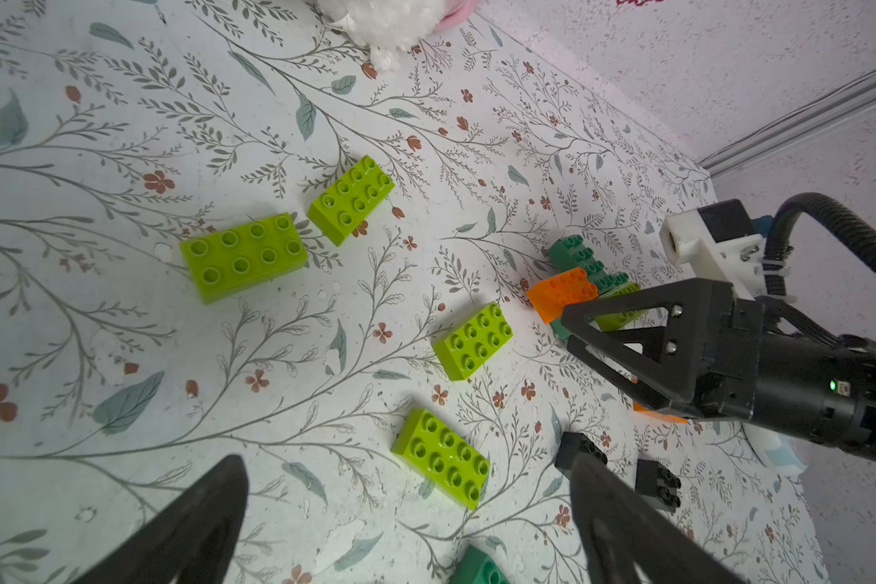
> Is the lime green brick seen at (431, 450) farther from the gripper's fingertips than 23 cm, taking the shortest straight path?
No
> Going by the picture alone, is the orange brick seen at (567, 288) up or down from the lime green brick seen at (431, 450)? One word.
Up
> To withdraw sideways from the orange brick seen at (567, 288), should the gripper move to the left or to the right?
Left
